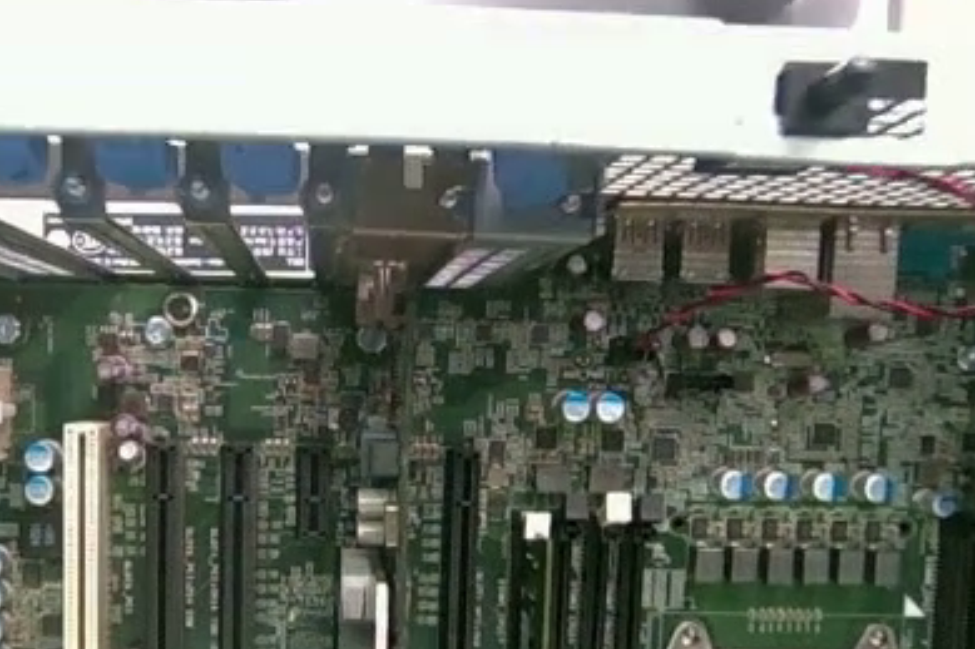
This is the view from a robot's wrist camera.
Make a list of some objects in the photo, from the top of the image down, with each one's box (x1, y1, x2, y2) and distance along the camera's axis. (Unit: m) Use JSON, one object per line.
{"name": "blue capacitor", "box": [559, 388, 594, 423], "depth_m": 0.269}
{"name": "blue capacitor", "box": [23, 439, 60, 474], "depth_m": 0.266}
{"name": "black RAM slot", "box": [293, 446, 331, 536], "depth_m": 0.274}
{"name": "blue capacitor", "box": [712, 469, 752, 501], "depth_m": 0.272}
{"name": "blue capacitor", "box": [757, 469, 795, 501], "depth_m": 0.273}
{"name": "blue capacitor", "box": [802, 469, 847, 504], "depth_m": 0.274}
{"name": "blue capacitor", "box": [852, 471, 895, 506], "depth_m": 0.274}

